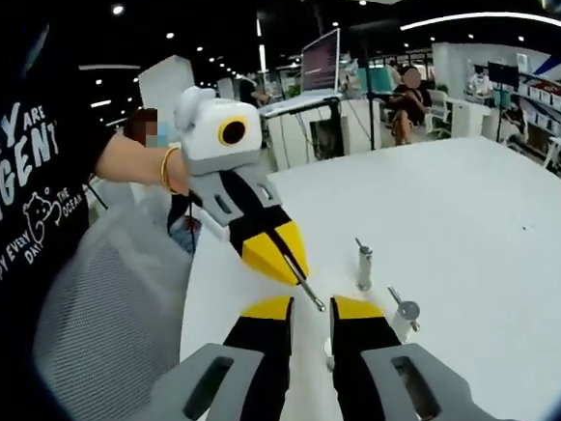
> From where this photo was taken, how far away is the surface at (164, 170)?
about 22.9 centimetres
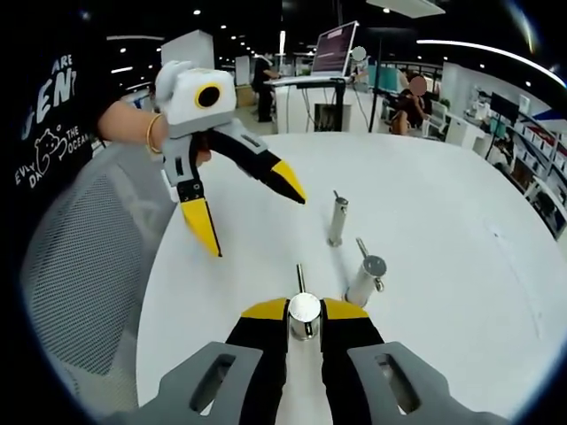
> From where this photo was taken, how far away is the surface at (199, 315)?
about 15.3 centimetres
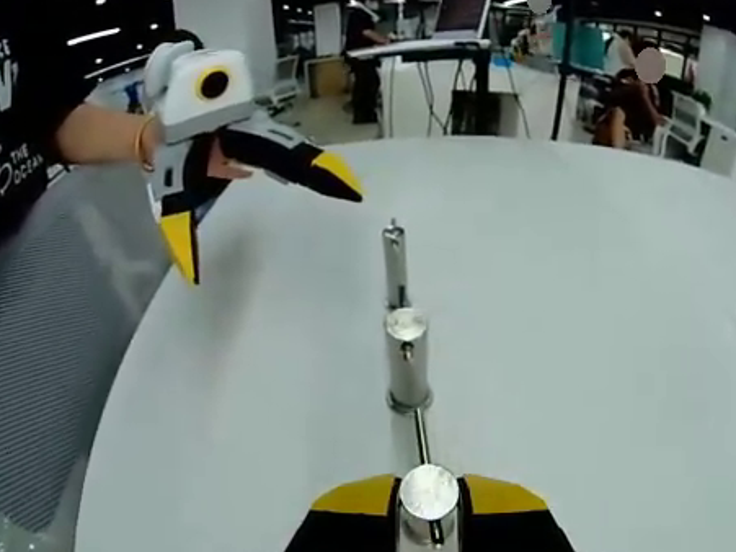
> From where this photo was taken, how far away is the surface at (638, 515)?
about 10.6 centimetres
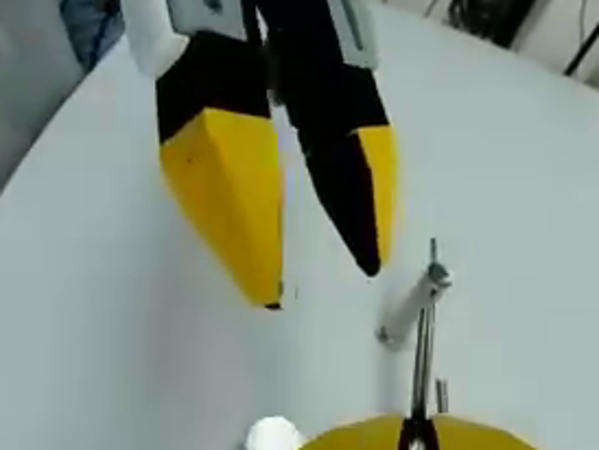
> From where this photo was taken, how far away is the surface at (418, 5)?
about 193.5 centimetres
